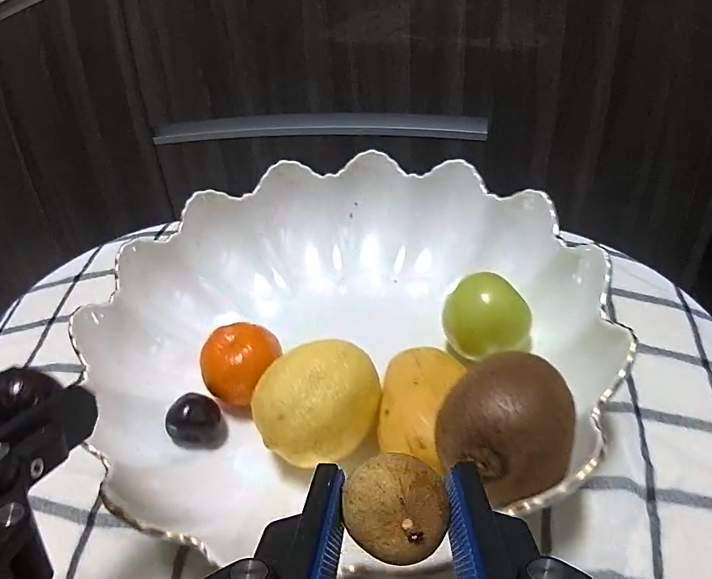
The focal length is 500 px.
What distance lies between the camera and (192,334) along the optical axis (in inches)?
11.78

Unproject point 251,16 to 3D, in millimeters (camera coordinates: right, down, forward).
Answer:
(-164, -419, 671)

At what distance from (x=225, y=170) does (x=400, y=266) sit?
24.30 inches

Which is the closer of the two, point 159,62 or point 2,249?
point 159,62

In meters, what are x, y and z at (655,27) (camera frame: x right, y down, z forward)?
(0.407, -0.386, 0.540)

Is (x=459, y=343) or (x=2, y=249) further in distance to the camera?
(x=2, y=249)

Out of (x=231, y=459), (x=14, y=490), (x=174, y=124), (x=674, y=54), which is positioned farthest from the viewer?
(x=174, y=124)

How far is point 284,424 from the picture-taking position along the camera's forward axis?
201 millimetres

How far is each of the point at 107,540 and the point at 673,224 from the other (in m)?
0.878

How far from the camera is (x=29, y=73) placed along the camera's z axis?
0.772m

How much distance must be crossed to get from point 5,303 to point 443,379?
1074 millimetres

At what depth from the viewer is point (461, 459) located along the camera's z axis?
0.165 metres

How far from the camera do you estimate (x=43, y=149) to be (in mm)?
888

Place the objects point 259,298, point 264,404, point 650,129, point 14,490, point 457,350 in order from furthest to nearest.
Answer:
point 650,129
point 259,298
point 457,350
point 264,404
point 14,490

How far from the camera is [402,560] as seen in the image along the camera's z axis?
0.098m

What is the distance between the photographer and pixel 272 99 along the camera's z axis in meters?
0.759

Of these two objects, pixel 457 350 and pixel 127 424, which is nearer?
pixel 127 424

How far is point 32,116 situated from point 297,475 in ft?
3.283

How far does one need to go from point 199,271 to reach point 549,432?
0.791ft

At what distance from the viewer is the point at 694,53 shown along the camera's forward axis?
21.31 inches

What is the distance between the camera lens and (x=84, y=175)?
91.9 centimetres

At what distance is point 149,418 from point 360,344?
12.9cm

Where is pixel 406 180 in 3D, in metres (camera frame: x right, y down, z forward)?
(0.034, -0.075, 0.339)
